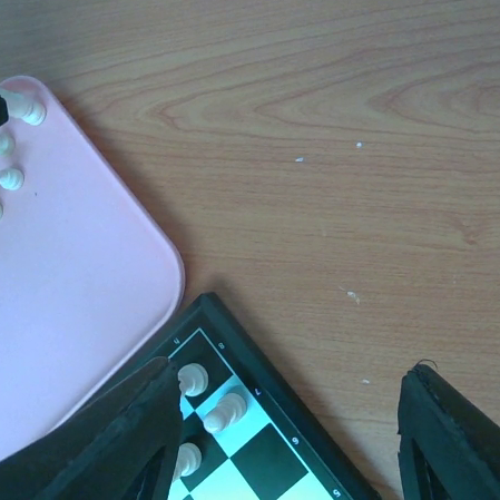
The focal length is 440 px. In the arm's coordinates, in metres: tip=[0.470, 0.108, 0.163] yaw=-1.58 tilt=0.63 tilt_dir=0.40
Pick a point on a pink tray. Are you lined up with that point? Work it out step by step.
Pink tray: pixel (61, 287)
Spot straight below the gripper: (371, 327)
Offset right in the image ≈ -0.206 m
Offset up in the image ≈ 0.018 m
Image right, in the arm's axes = (cos(yaw), sin(yaw)) = (cos(-1.58), sin(-1.58)) = (-0.009, -1.000)
Image up, in the arm's axes = (-sin(yaw), cos(yaw)) = (1.000, -0.009)
Move = offset right × image right + offset up × image up = -0.206 × (-0.009, -1.000) + 0.018 × (1.000, -0.009) = (0.020, 0.206) m
Goal = tip + move = (0.470, 0.108) + (0.020, 0.206) = (0.490, 0.314) m
Length of the move = √(0.020² + 0.206²) = 0.207 m
Lined up (within 0.02 m)? 0.207 ≥ 0.02, so no
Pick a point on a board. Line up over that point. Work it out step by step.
Board: pixel (277, 454)
Spot straight below the gripper: (371, 327)
Offset right in the image ≈ -0.048 m
Offset up in the image ≈ -0.066 m
Image right, in the arm's axes = (cos(yaw), sin(yaw)) = (cos(-1.58), sin(-1.58)) = (-0.009, -1.000)
Image up, in the arm's axes = (-sin(yaw), cos(yaw)) = (1.000, -0.009)
Move = offset right × image right + offset up × image up = -0.048 × (-0.009, -1.000) + (-0.066) × (1.000, -0.009) = (-0.066, 0.049) m
Goal = tip + move = (0.470, 0.108) + (-0.066, 0.049) = (0.404, 0.157) m
Length of the move = √((-0.066)² + 0.049²) = 0.082 m
Lined up before moving (within 0.02 m)? 0.082 ≥ 0.02, so no
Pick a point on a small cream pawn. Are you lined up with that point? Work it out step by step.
Small cream pawn: pixel (10, 177)
Spot straight below the gripper: (371, 327)
Offset right in the image ≈ -0.251 m
Offset up in the image ≈ 0.096 m
Image right, in the arm's axes = (cos(yaw), sin(yaw)) = (cos(-1.58), sin(-1.58)) = (-0.009, -1.000)
Image up, in the arm's axes = (-sin(yaw), cos(yaw)) = (1.000, -0.009)
Move = offset right × image right + offset up × image up = -0.251 × (-0.009, -1.000) + 0.096 × (1.000, -0.009) = (0.098, 0.250) m
Goal = tip + move = (0.470, 0.108) + (0.098, 0.250) = (0.568, 0.358) m
Length of the move = √(0.098² + 0.250²) = 0.269 m
Lined up (within 0.02 m)? 0.269 ≥ 0.02, so no
